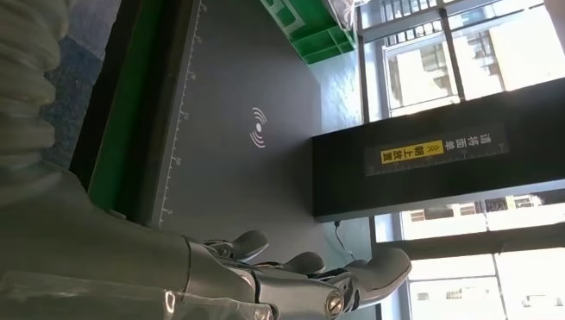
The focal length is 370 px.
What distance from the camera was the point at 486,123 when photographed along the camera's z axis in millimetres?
507

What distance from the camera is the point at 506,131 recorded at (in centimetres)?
49.0

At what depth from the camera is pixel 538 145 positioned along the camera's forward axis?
46.4 cm

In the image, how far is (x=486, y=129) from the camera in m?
0.504

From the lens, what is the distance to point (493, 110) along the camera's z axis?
1.670 feet

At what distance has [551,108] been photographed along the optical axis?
0.471 meters
